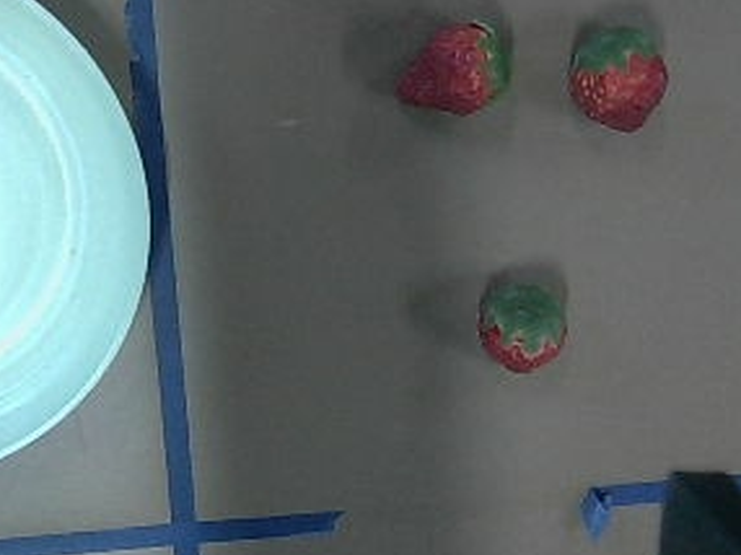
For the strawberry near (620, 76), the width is 3.1 cm.
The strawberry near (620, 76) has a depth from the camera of 40.7 cm.
